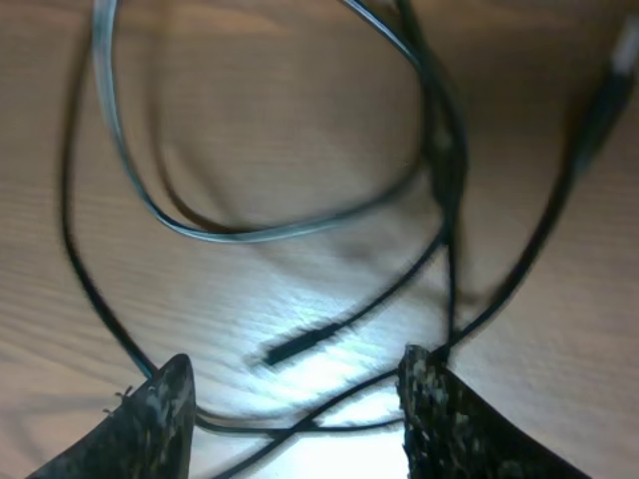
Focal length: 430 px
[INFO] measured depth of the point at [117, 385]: 22.1 centimeters
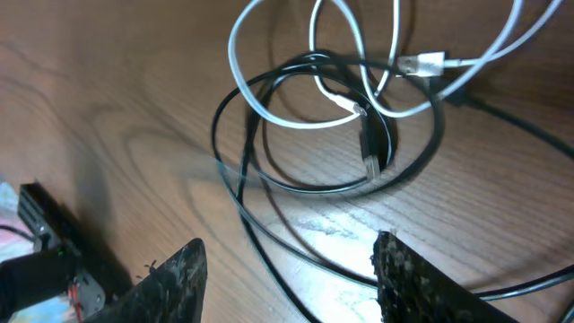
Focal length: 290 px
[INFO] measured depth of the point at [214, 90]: 26.8 centimeters
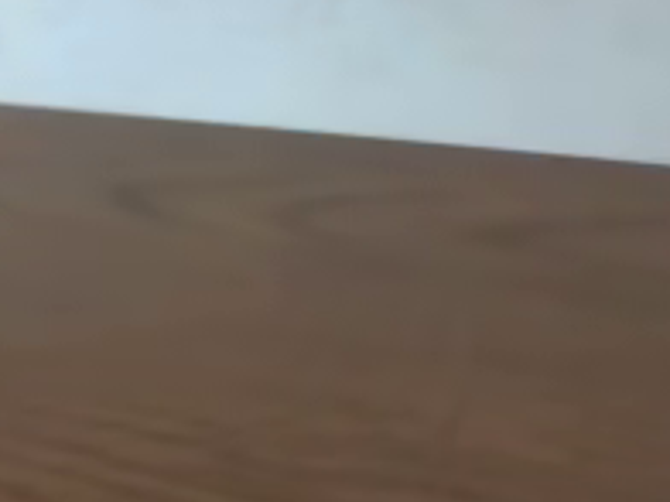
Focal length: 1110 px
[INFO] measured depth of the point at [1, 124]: 68.3 centimeters
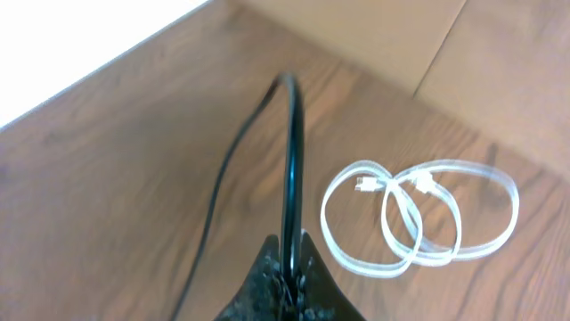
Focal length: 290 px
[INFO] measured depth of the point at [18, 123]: 38.9 centimeters
